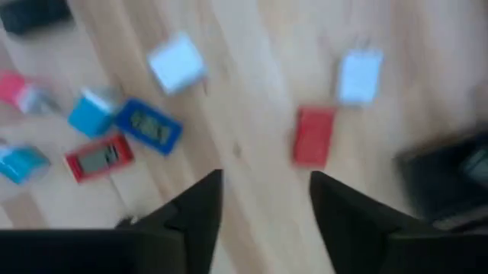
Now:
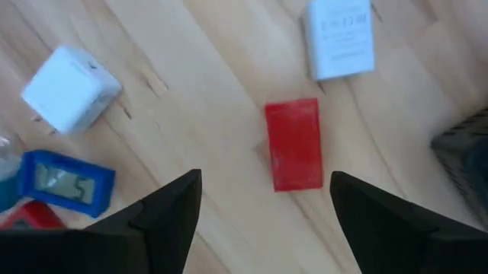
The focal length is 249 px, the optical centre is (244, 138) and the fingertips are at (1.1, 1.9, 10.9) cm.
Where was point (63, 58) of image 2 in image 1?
[185, 43]
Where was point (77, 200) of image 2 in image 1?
[155, 141]
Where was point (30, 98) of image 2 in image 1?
[155, 65]
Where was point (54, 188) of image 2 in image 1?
[142, 129]
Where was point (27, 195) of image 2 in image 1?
[117, 127]
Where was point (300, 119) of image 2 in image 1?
[321, 121]
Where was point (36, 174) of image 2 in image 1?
[132, 117]
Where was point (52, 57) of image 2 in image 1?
[177, 41]
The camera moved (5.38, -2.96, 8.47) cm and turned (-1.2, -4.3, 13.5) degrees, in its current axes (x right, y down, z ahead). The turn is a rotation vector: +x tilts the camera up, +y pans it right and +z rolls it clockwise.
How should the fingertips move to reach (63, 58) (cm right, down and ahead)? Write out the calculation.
Match in image 1: (185, 43)
Lens distortion: small
With the camera's turn undone = (185, 43) rotated by (1.2, 4.3, -13.5) degrees = (183, 53)
Shift in x = 183 - 63 = 120 px
Pixels from centre = 183 - 244 = -61 px
Depth = (focal length * move right - pixels from centre * move ahead) / shift = (249 * 5.38 - (-61) * 8.47) / 120 = (1339.62 - (-516.67)) / 120 = 1856.29 / 120 = 15.5 cm
Right of the camera: about -11.4 cm
Down from the camera: about -5.1 cm
From the fingertips = (right, down, depth) - fingertips = (-11.4, -5.1, 15.5) - (1.1, 1.9, 10.9) = (-12.5, -7.0, 4.6) cm
If I closed now, would that point be between the fingertips? no
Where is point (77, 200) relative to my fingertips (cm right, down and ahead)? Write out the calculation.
Match in image 1: (155, 141)
Lens distortion: small
With the camera's turn undone = (155, 141) rotated by (1.2, 4.3, -13.5) degrees = (178, 154)
Shift in x = 178 - 77 = 101 px
Pixels from centre = 178 - 244 = -66 px
Depth = (focal length * move right - pixels from centre * move ahead) / shift = (249 * 5.38 - (-66) * 8.47) / 101 = (1339.62 - (-559.02)) / 101 = 1898.64 / 101 = 18.8 cm
Right of the camera: about -12.8 cm
Down from the camera: about 4.7 cm
From the fingertips = (right, down, depth) - fingertips = (-12.8, 4.7, 18.8) - (1.1, 1.9, 10.9) = (-13.9, 2.8, 7.9) cm
If I closed now, would that point be between the fingertips? no
